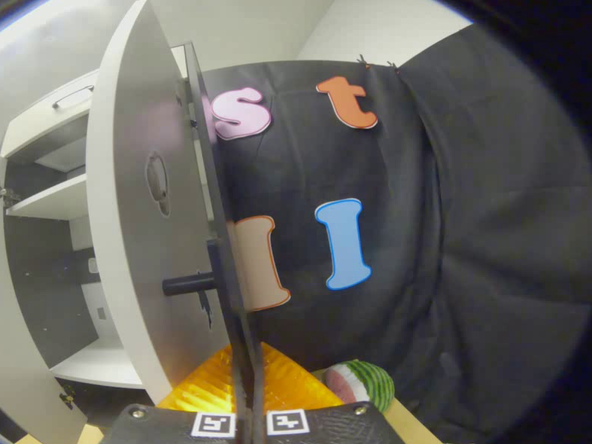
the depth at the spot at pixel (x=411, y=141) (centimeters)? 39.8 centimeters
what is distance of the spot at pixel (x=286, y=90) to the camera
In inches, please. 14.6 inches
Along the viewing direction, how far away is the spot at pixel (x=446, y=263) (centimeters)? 40.9 centimeters
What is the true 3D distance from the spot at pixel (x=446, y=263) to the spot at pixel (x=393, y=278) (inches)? 5.4 inches
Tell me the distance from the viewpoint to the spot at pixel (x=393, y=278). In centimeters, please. 38.6 centimeters
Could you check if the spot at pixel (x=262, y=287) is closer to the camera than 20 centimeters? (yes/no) No
